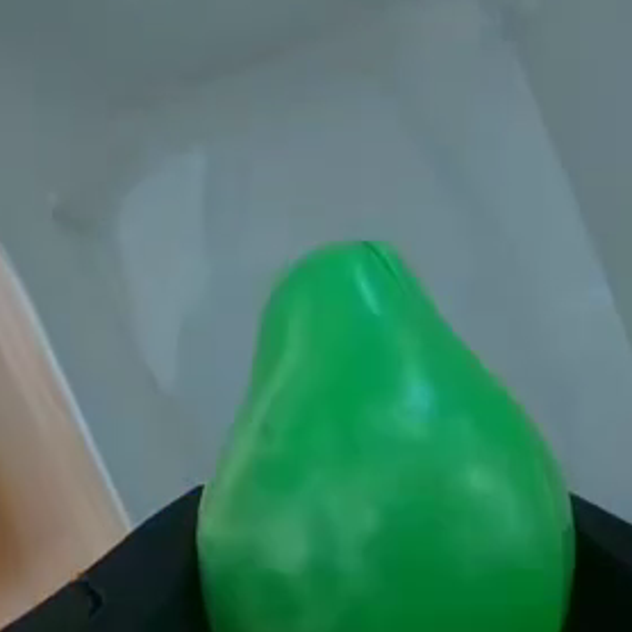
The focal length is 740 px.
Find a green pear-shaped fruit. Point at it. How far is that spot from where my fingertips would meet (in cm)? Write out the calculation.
Where the fingertips would meet: at (399, 531), depth ≈ 11.0 cm
Green pear-shaped fruit: at (380, 521), depth ≈ 7.3 cm
Forward = object depth - fingertip depth = 7.3 - 11.0 = -3.7 cm
Right of the fingertips ≈ -0.5 cm
Down from the fingertips ≈ -0.7 cm
Distance = sqrt(forward^2 + right^2 + down^2) = sqrt((-3.7)^2 + (-0.5)^2 + (-0.7)^2) = 3.8 cm
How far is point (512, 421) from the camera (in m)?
0.082
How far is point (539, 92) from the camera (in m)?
0.190
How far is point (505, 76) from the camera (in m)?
0.189
